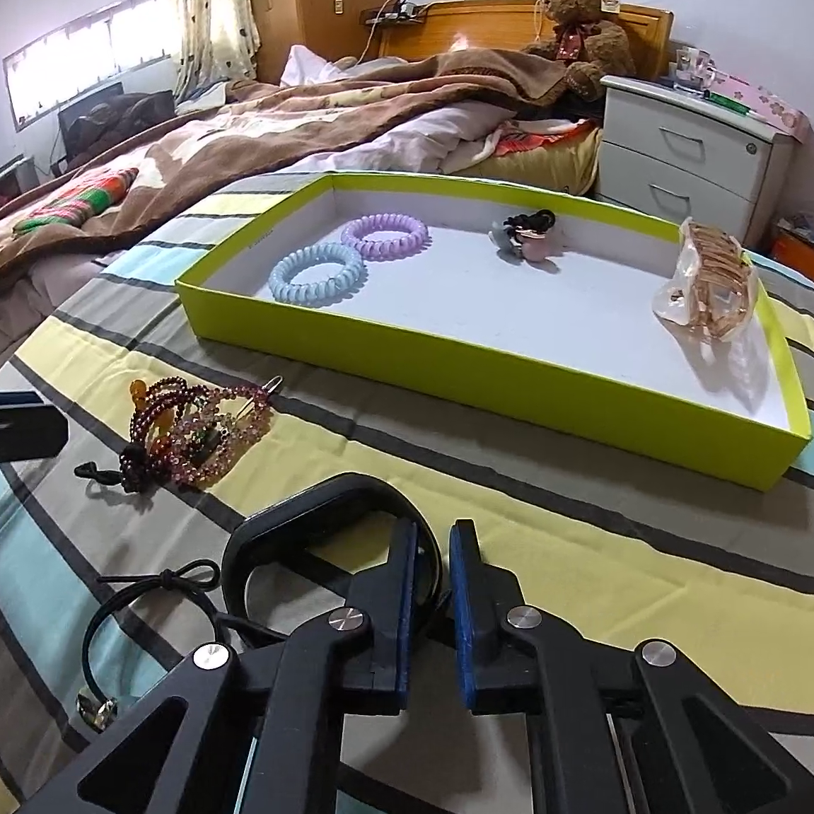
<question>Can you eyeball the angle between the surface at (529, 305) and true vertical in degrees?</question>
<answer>89°</answer>
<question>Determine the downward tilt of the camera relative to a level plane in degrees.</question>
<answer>49°</answer>
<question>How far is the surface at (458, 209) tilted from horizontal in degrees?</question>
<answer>75°</answer>
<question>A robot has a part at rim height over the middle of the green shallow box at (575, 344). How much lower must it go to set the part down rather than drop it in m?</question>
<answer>0.031 m</answer>
